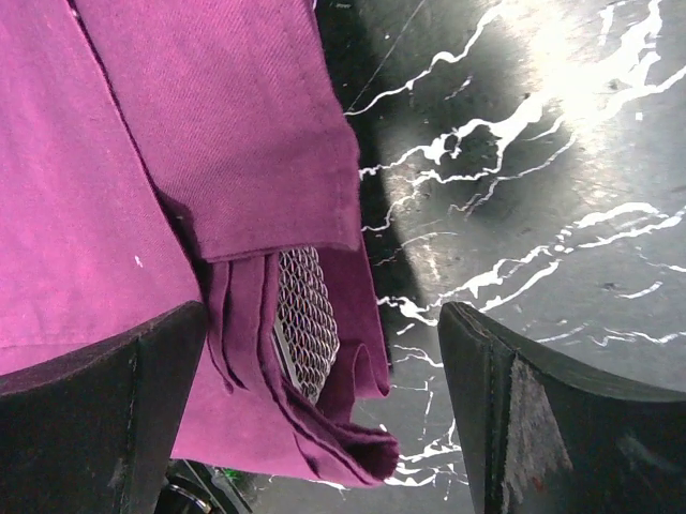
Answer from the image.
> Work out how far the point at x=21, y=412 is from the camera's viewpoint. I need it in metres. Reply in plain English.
Along the camera's viewing axis, the point at x=21, y=412 is 0.061 m out.
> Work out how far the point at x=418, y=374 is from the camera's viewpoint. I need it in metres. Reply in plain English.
Along the camera's viewing axis, the point at x=418, y=374 is 0.231 m out.
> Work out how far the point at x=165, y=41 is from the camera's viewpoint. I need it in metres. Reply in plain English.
Along the camera's viewing axis, the point at x=165, y=41 is 0.099 m out.
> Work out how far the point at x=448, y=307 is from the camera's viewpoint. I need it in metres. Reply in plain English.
Along the camera's viewing axis, the point at x=448, y=307 is 0.137 m out.
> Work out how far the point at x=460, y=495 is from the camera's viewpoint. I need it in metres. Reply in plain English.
Along the camera's viewing axis, the point at x=460, y=495 is 0.259 m out.
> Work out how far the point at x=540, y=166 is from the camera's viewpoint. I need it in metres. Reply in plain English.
Along the camera's viewing axis, the point at x=540, y=166 is 0.171 m out.
